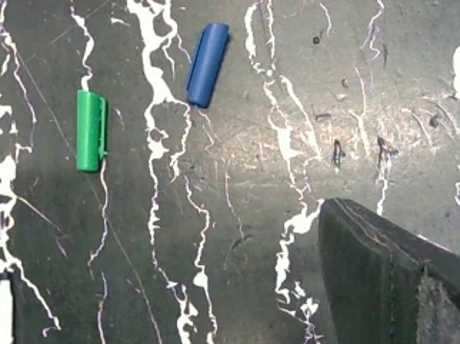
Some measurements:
### Measuring horizontal pixel position from the image's left edge, is the green cap at (90, 104) nearer to that edge than the blue cap at (215, 36)?
A. no
B. yes
B. yes

### Would turning the camera to the left make the green cap at (90, 104) drift toward the edge of the frame?
A. no
B. yes
A. no

